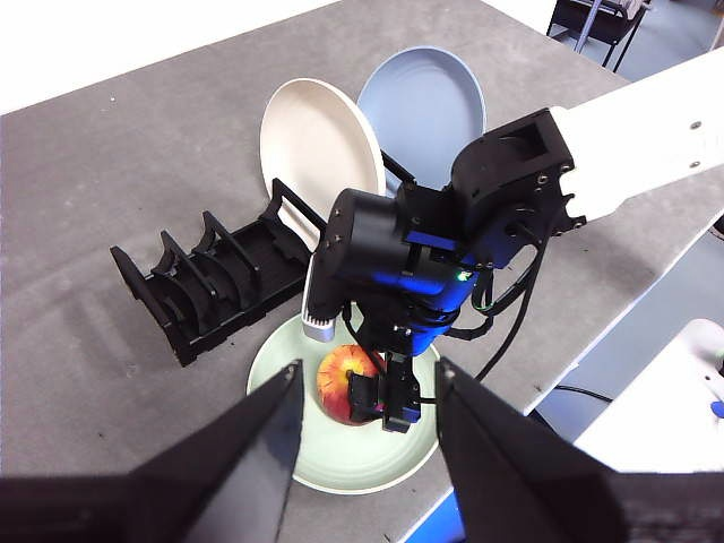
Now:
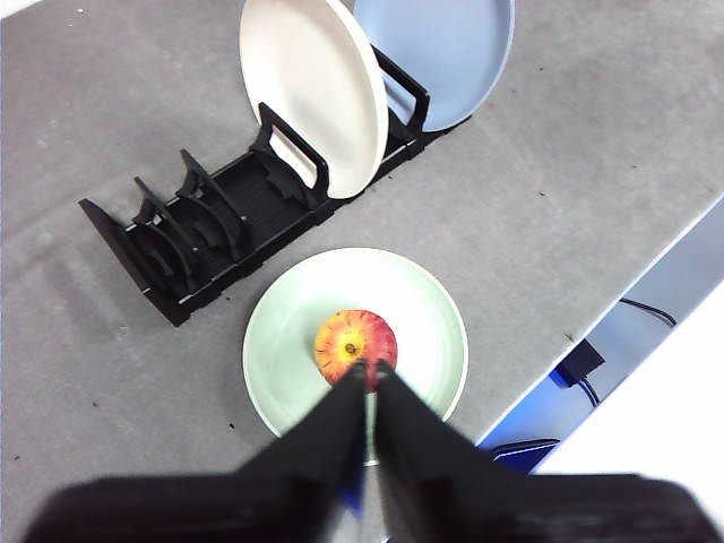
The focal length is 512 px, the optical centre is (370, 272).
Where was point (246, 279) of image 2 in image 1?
[249, 328]
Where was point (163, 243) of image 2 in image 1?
[178, 291]
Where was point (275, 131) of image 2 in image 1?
[284, 203]
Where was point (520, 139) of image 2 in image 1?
hidden
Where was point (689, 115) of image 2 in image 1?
[629, 212]
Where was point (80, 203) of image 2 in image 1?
[111, 249]
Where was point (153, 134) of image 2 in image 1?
[172, 202]
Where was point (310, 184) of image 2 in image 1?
[312, 249]
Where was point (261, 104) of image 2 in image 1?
[275, 179]
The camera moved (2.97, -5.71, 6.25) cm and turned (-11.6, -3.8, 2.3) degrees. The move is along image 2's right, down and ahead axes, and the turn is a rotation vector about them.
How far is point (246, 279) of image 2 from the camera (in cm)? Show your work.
Same point in image 1: (249, 328)
Lens distortion: small
Without the rotation = (249, 328) rotated by (11.6, 3.8, -2.3) degrees = (285, 228)
Disparity in y = 228 − 279 = -51 px
Pixels from centre = 228 − 272 = -44 px
Depth = (focal length × move down − pixels from centre × move ahead) ÷ disparity = (512 × (-5.71) − (-44) × 6.25) ÷ (-51) = (-2923.52 − (-275)) ÷ (-51) = -2648.52 ÷ (-51) = 51.9 cm
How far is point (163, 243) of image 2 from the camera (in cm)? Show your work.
Same point in image 1: (178, 291)
Lens distortion: small
Without the rotation = (178, 291) rotated by (11.6, 3.8, -2.3) degrees = (213, 194)
Disparity in x = 213 − 163 = 50 px
Pixels from centre = 213 − 370 = -157 px
Depth = (focal length × move right − pixels from centre × move ahead) ÷ disparity = (512 × 2.97 − (-157) × 6.25) ÷ 50 = (1520.64 − (-981.25)) ÷ 50 = 2501.89 ÷ 50 = 50.0 cm
